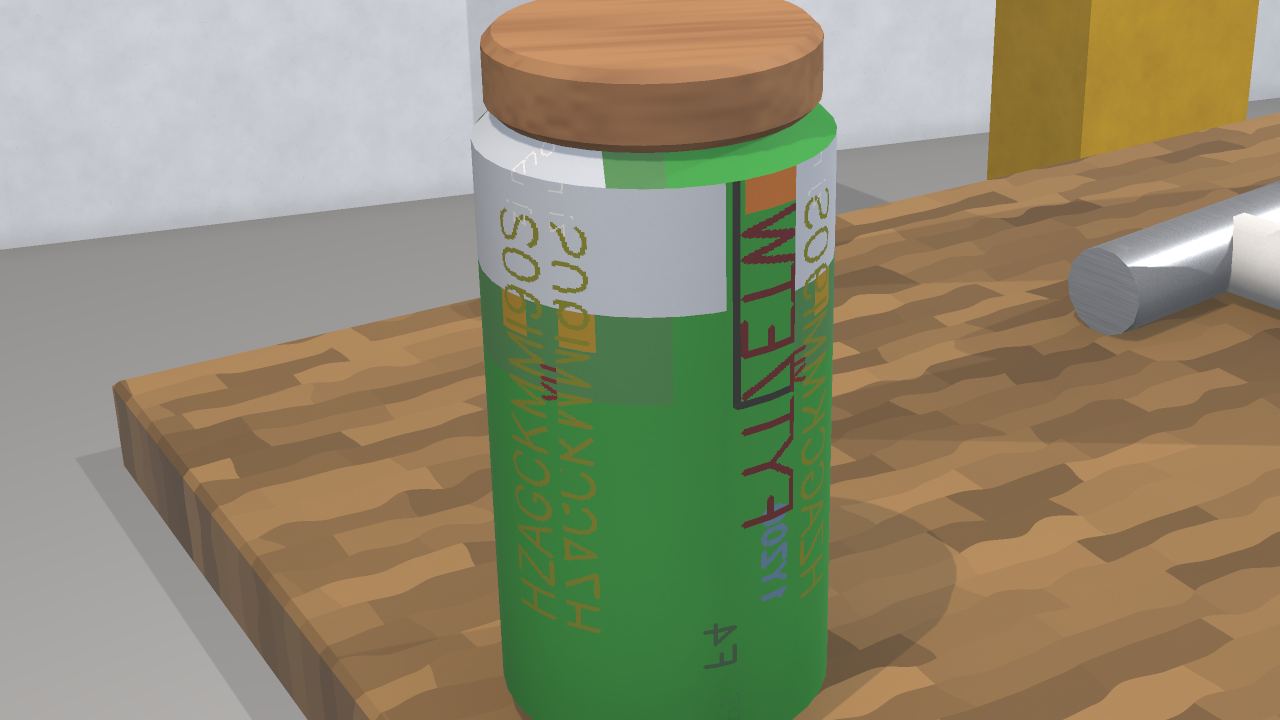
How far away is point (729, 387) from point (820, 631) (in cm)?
7.0

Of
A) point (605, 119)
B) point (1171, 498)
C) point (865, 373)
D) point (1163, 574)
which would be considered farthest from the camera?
point (865, 373)

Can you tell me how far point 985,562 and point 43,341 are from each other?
221.6cm

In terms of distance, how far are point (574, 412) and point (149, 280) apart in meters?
2.43

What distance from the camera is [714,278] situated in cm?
35.1

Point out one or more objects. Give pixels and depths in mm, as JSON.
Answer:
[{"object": "jar", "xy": [658, 354], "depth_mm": 355}]

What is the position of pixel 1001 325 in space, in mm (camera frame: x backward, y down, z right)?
(-594, -10, 109)

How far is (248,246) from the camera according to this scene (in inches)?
110.49

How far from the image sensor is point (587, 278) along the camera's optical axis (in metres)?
0.35

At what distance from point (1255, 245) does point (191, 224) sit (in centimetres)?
244.6

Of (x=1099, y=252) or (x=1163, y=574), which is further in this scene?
(x=1099, y=252)

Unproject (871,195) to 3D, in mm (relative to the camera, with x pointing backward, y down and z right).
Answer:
(-2938, -245, 344)

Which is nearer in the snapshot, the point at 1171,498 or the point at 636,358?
the point at 636,358

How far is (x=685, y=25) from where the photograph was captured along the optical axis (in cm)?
36.4

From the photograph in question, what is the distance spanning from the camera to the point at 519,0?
2888 millimetres

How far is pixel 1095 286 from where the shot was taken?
0.58 meters

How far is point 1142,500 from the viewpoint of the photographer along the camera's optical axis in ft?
1.62

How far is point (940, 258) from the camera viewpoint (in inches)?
25.38
